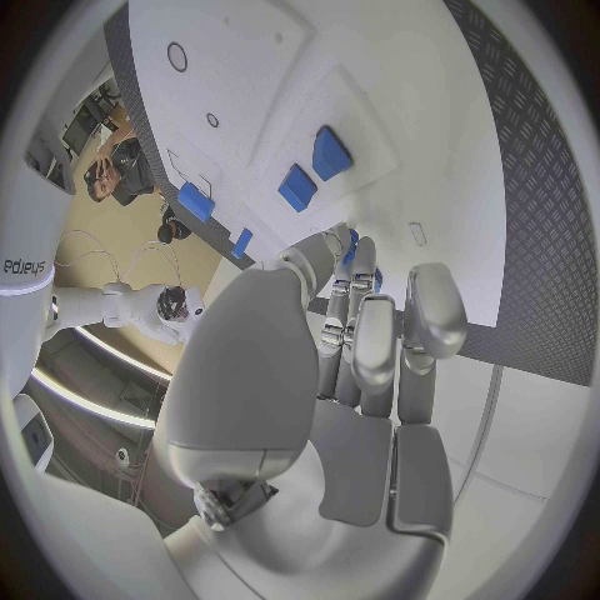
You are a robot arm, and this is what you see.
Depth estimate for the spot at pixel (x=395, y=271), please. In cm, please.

about 15.2 cm

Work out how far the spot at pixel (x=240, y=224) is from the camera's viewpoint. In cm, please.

about 23.1 cm

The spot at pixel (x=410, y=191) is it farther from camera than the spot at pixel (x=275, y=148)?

no

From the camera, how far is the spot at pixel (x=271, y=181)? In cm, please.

about 13.4 cm

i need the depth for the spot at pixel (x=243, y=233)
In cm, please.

about 23.0 cm

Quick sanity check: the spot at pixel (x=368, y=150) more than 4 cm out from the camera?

yes

